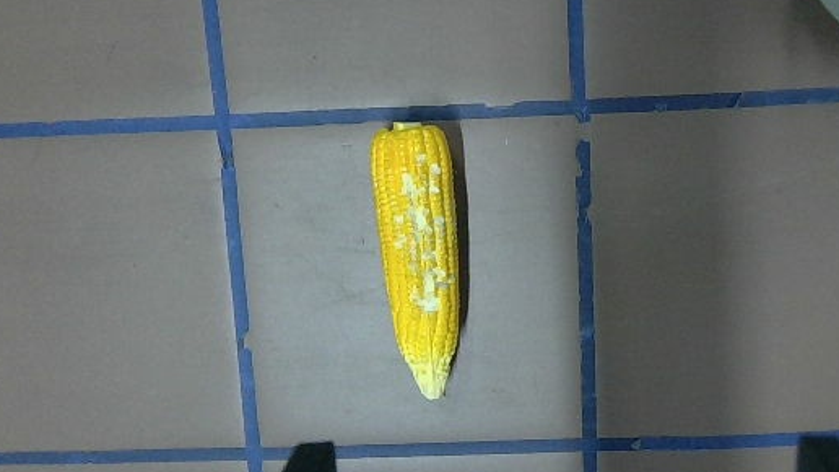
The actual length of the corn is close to 18 cm.
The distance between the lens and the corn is 45 cm.
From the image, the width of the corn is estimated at 5 cm.
